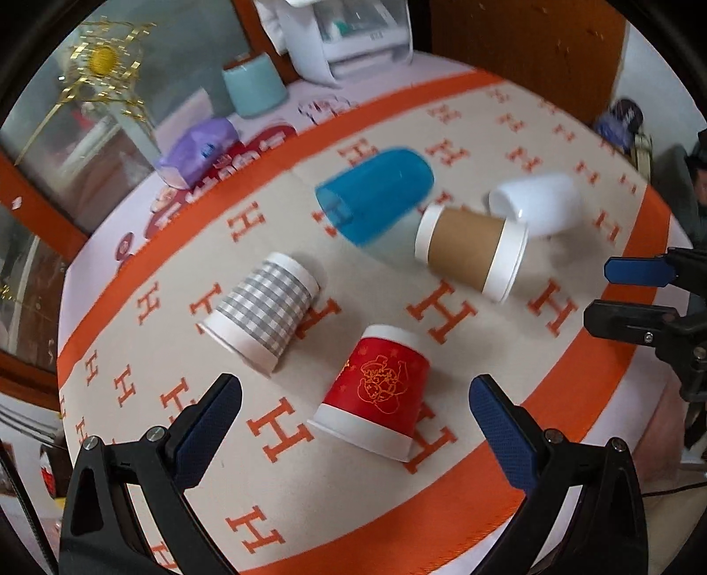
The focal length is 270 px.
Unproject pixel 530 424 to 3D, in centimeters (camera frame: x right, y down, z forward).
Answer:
(5.9, 4.1, 6.9)

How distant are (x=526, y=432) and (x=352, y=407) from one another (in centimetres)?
9.8

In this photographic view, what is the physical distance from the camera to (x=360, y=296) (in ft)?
0.79

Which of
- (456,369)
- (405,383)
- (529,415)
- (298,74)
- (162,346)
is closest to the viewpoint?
(529,415)

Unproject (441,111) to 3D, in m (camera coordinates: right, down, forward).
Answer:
(0.144, -0.305, 0.346)

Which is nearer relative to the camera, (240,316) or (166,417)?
(240,316)

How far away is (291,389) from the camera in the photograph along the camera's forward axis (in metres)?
0.22

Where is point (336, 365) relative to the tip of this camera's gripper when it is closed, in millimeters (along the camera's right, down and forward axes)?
(-12, 19, 90)

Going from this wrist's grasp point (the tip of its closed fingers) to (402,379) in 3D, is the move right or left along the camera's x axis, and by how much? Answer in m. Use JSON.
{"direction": "right", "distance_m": 0.030}

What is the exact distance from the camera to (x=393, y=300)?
0.770ft

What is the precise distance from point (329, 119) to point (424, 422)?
1.453ft

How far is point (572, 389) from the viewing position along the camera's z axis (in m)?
0.17

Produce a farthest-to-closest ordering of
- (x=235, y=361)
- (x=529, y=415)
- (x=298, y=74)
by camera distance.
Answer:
(x=298, y=74), (x=235, y=361), (x=529, y=415)

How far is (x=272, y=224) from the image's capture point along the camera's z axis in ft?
0.96

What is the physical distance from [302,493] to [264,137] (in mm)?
497

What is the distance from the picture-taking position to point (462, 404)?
19.0 cm

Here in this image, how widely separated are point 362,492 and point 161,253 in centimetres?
38.2

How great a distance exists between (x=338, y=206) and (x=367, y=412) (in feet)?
0.55

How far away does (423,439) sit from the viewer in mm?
185

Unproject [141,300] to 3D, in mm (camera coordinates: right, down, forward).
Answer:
(-288, 0, 290)

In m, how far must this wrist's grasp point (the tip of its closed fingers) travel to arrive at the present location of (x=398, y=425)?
0.05

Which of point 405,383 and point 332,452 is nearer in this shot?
point 405,383

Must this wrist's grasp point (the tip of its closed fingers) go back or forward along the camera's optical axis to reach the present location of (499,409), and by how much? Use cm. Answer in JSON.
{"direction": "back", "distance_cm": 4.9}

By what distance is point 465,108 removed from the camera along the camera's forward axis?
34.7 cm

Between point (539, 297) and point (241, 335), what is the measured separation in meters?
0.26

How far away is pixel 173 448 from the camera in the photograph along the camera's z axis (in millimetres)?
60
